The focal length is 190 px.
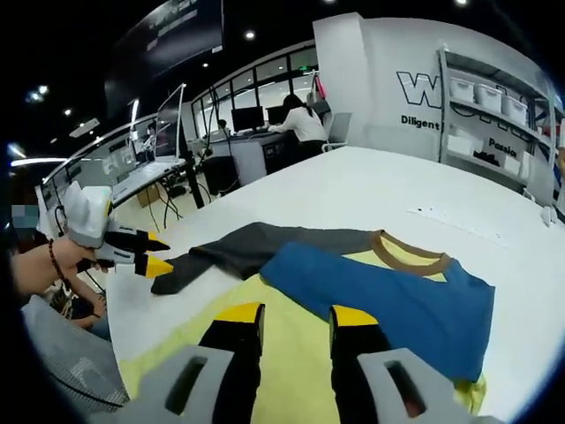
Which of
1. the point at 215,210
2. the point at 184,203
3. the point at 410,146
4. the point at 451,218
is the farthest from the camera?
the point at 184,203

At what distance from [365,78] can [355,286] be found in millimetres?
2538

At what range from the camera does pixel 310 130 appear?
184.8cm

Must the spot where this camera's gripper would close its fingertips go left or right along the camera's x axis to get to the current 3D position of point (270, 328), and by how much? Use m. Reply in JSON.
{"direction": "left", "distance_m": 0.035}

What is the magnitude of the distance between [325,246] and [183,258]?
24.5cm

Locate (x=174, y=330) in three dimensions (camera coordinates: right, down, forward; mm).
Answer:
(-148, 138, 169)

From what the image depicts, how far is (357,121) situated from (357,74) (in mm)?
673

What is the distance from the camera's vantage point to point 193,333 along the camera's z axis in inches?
6.63

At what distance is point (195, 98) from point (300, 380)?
6875mm

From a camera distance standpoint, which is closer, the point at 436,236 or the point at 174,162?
the point at 436,236

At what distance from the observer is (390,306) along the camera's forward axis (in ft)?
0.581

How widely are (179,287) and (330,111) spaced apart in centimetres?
261.9

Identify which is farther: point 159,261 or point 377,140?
point 377,140

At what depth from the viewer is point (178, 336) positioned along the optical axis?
163 millimetres

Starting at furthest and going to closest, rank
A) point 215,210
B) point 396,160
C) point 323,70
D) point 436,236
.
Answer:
point 323,70 > point 396,160 > point 215,210 > point 436,236

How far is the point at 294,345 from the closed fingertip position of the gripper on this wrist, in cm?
7.7

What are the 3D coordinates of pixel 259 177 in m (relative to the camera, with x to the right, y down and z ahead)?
(-0.392, -0.517, 2.193)

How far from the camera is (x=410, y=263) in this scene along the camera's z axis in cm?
22.5

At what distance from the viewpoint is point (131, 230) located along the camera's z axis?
226 mm

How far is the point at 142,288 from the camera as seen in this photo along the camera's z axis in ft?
0.748

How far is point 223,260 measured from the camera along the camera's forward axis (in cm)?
27.1

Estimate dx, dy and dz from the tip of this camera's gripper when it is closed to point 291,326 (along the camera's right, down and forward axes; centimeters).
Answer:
(-1.2, 5.8, 5.0)

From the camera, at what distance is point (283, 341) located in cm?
16.3

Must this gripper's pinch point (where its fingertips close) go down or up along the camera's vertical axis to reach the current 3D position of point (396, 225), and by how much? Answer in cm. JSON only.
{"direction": "up", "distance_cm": 4.6}

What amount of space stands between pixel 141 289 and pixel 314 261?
0.975ft

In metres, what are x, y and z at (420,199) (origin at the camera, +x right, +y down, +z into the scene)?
(0.321, -0.054, 0.387)

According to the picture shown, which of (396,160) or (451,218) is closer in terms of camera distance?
(451,218)
